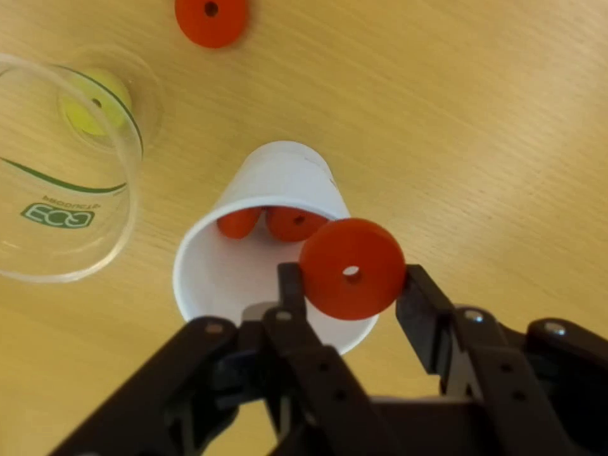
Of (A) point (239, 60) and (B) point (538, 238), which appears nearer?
(A) point (239, 60)

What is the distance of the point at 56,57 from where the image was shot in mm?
251

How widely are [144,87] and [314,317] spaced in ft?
0.525

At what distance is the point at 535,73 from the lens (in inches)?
10.24

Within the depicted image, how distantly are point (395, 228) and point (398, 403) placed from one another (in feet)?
0.714

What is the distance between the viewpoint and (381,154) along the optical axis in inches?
11.11

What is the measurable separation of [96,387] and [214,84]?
11.20 inches

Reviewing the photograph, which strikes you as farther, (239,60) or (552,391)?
(239,60)

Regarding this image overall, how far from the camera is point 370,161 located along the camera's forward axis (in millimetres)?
284

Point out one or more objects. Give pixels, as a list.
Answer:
- clear cup [50, 181]

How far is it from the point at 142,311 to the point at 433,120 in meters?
0.244

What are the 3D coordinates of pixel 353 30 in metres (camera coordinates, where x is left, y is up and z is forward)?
(-0.025, 0.104, 0.247)

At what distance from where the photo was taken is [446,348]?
5.17 inches

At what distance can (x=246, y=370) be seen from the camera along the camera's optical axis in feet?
0.381

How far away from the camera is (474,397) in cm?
9.8

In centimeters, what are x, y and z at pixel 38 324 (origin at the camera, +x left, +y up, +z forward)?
(20.9, -7.6, 35.0)

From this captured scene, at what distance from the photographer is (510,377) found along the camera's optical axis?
3.82 inches

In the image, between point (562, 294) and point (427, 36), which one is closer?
point (427, 36)
